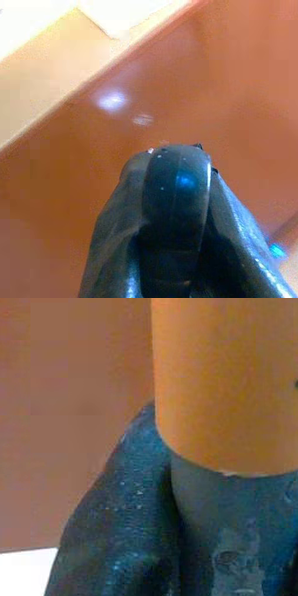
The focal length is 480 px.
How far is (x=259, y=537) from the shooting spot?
2.56 inches

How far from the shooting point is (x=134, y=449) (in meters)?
0.07

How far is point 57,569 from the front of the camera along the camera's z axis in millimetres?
64

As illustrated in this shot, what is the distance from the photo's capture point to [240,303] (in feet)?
0.17

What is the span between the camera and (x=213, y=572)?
0.235 ft

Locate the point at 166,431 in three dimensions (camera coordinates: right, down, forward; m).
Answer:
(0.002, -0.002, 0.061)

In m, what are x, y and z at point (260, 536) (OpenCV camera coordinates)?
(0.015, 0.012, 0.065)

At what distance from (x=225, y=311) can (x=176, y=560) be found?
34mm

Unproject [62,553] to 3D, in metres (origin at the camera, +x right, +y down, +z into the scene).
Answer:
(-0.011, 0.014, 0.065)

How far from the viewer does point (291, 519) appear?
64mm

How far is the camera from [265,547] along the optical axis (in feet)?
0.22

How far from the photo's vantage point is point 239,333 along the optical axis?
54 mm

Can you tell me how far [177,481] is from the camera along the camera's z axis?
0.215 ft

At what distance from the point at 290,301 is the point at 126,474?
0.108 feet

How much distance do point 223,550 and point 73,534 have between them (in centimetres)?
2.1

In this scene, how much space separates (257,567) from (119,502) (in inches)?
0.87
